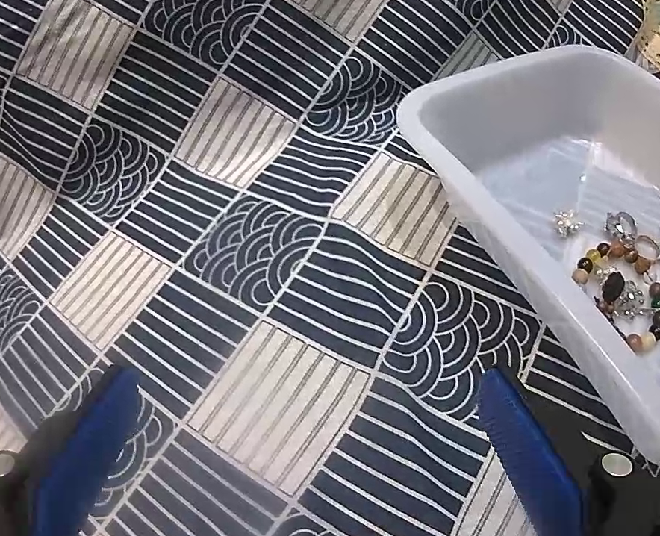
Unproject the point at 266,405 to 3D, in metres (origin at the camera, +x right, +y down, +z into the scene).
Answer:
(-0.032, 0.071, 0.228)

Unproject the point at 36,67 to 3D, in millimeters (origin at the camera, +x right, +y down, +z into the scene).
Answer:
(-220, -150, 271)

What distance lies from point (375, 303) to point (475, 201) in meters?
0.084

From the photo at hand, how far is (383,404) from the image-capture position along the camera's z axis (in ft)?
0.726

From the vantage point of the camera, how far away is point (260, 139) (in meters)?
0.349

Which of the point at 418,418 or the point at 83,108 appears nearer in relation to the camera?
the point at 418,418

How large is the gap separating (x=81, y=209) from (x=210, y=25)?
18.0 centimetres

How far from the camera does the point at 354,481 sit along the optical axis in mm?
200

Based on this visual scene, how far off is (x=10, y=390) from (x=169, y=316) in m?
0.126

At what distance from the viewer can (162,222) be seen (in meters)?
0.317

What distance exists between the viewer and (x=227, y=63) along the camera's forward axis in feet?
1.032

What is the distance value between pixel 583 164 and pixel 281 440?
285mm

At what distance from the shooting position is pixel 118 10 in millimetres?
267

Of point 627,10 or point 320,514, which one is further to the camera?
point 627,10

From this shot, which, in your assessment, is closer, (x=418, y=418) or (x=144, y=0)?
(x=418, y=418)

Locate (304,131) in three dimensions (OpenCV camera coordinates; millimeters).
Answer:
(-20, -108, 353)

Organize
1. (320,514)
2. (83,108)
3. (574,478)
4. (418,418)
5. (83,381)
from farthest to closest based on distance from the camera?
(83,108) → (83,381) → (418,418) → (320,514) → (574,478)

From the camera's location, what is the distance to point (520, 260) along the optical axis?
183 mm

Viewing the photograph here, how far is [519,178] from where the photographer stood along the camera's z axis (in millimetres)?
303

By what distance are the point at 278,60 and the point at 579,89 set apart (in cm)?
23.1

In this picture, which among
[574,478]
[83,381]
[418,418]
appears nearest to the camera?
[574,478]

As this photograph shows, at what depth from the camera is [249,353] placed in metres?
0.248

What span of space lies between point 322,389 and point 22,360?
0.205 meters
